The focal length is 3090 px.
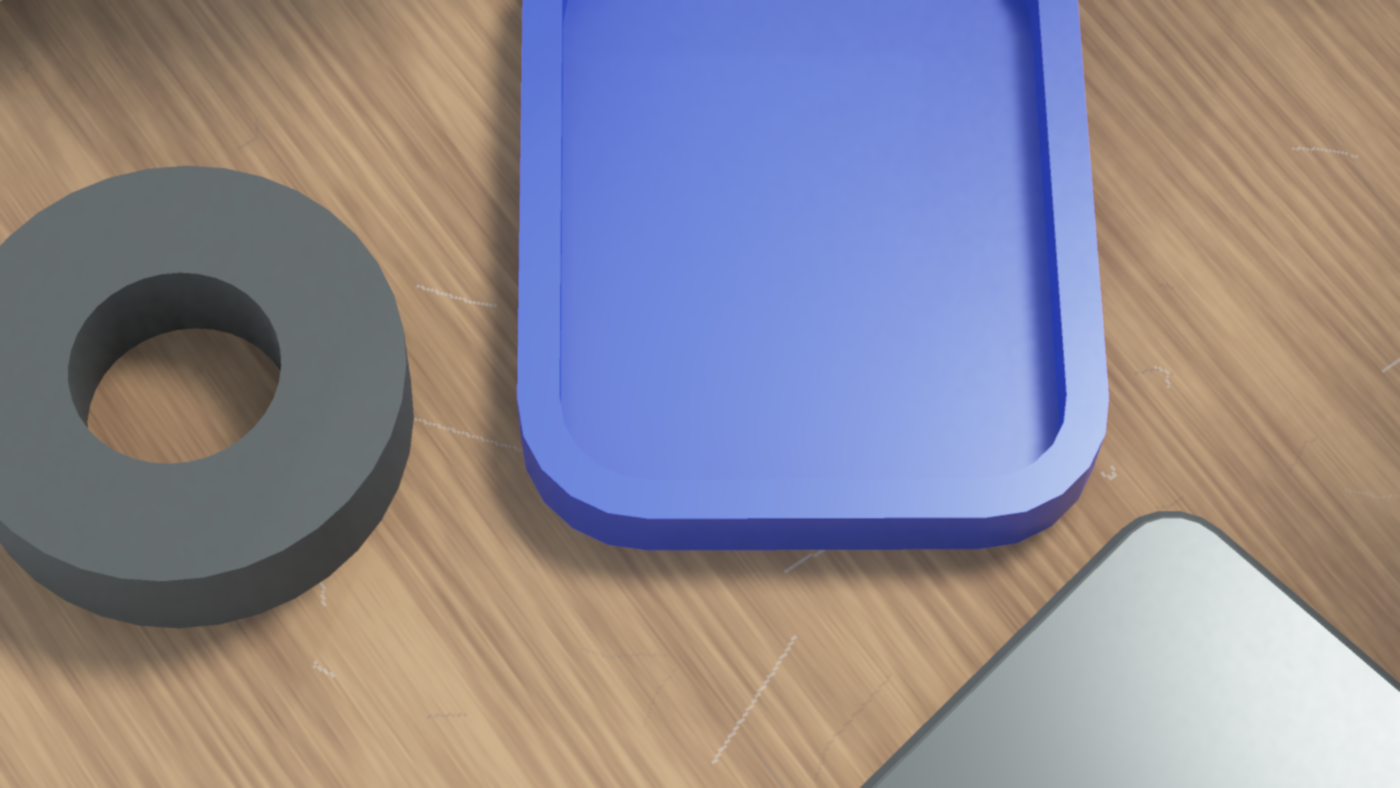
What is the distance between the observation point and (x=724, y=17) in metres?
0.512

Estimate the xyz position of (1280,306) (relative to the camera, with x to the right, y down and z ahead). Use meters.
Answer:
(0.093, -0.014, 0.495)

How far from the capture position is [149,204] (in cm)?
47.7

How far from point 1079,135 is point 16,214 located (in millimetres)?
171

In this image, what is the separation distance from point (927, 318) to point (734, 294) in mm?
31

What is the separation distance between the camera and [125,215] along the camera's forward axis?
1.560ft

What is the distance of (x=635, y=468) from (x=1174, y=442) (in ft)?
0.278

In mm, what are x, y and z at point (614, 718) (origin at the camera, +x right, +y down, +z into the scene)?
(-13, 49, 462)

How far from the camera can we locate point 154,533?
0.453 metres

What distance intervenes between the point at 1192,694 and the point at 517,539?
0.105m

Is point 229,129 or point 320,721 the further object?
point 229,129

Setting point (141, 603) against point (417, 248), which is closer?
point (141, 603)

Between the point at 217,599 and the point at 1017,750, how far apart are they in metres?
0.120

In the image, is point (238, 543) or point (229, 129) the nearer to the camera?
point (238, 543)

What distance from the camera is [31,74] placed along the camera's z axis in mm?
508

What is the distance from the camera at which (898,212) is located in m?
0.497

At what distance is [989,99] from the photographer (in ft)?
1.662

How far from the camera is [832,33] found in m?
0.511

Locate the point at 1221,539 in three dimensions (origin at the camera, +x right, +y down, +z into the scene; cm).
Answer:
(7.9, 2.2, 46.8)

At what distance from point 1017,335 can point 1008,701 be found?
0.208ft

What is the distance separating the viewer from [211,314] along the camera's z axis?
48.4cm
